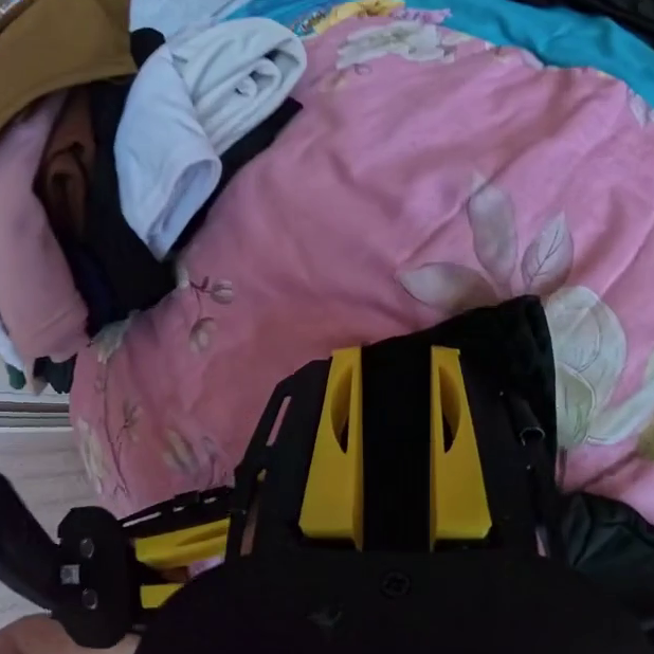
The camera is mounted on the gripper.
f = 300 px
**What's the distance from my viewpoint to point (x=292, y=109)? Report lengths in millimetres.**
It's roughly 221 millimetres from the lens.

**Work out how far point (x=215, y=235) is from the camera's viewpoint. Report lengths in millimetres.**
Somewhere near 230 millimetres.

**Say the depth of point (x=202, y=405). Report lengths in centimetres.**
Estimated at 21.1 centimetres.

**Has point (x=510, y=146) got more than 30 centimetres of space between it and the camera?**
No.

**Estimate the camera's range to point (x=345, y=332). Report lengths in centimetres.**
15.5 centimetres from the camera.

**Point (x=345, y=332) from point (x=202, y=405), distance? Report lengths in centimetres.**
12.9 centimetres or so.

